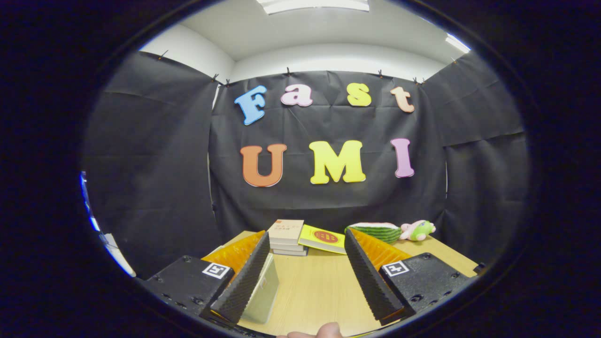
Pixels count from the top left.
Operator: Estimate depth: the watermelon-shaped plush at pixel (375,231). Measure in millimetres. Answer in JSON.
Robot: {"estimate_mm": 610}
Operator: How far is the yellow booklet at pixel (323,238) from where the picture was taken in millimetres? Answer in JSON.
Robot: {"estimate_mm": 633}
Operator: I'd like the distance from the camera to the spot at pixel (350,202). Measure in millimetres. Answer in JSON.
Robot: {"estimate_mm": 882}
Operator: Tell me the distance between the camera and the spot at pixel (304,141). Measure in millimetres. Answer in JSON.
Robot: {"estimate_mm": 933}
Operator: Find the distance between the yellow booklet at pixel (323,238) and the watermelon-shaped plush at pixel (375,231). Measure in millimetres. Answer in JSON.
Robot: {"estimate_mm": 254}
